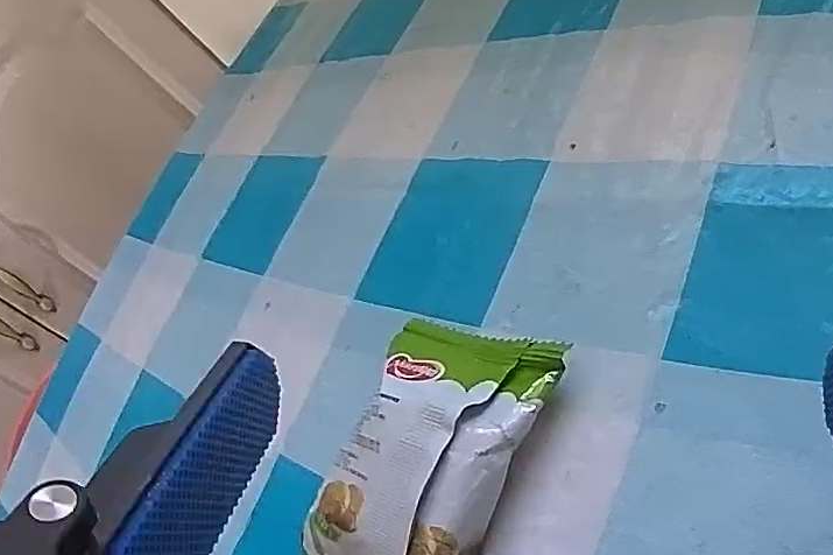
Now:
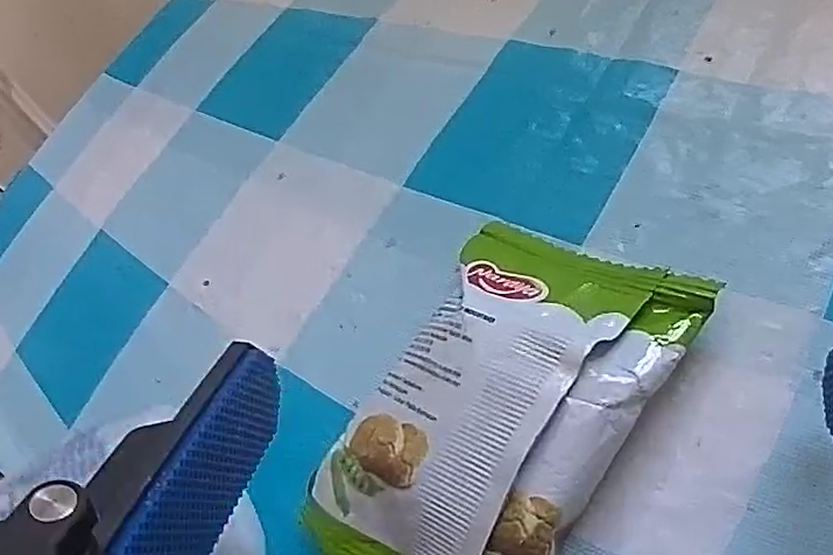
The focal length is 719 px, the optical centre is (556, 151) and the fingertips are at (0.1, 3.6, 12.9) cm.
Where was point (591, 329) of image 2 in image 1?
[468, 396]
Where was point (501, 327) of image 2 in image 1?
[405, 404]
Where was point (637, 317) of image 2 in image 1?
[505, 381]
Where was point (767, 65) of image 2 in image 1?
[619, 143]
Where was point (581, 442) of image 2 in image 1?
[462, 483]
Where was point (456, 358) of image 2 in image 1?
[376, 432]
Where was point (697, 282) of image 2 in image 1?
[551, 347]
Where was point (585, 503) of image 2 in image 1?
[483, 529]
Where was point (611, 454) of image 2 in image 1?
[495, 490]
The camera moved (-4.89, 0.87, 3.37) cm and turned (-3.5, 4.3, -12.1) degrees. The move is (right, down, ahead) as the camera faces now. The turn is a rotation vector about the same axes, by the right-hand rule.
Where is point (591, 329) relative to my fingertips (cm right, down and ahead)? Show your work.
Match in image 1: (468, 396)
Lens distortion: small
With the camera's turn undone = (468, 396) rotated by (3.5, -4.3, 12.1) degrees = (370, 322)
Parallax in x = 370 − 591 = -221 px
Pixels from centre = 370 − 556 = -186 px
Depth = (focal length × move right − pixels from centre × move ahead) / parallax = (719 × (-4.89) − (-186) × 3.37) / (-221) = (-3515.91 − (-626.82)) / (-221) = -2889.09 / (-221) = 13.1 cm
Right of the camera = (x − centre x) × depth / focal length = (591 − 556) × 13.1 / 719 = 0.6 cm
Down from the camera = (y − centre y) × depth / focal length = (329 − 151) × 13.1 / 719 = 3.2 cm
Offset = (right, down, depth) − fingertips = (0.6, 3.2, 13.1) − (0.1, 3.6, 12.9) = (0.5, -0.4, 0.2) cm
If I closed now, would that point be between the fingertips? yes
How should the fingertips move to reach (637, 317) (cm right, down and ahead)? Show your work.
Match in image 1: (505, 381)
Lens distortion: small
With the camera's turn undone = (505, 381) rotated by (3.5, -4.3, 12.1) degrees = (410, 315)
Parallax in x = 410 − 637 = -227 px
Pixels from centre = 410 − 556 = -146 px
Depth = (focal length × move right − pixels from centre × move ahead) / parallax = (719 × (-4.89) − (-146) × 3.37) / (-227) = (-3515.91 − (-492.02)) / (-227) = -3023.89 / (-227) = 13.3 cm
Right of the camera = (x − centre x) × depth / focal length = (637 − 556) × 13.3 / 719 = 1.5 cm
Down from the camera = (y − centre y) × depth / focal length = (317 − 151) × 13.3 / 719 = 3.1 cm
Offset = (right, down, depth) − fingertips = (1.5, 3.1, 13.3) − (0.1, 3.6, 12.9) = (1.4, -0.5, 0.4) cm
If I closed now, would that point be between the fingertips? yes
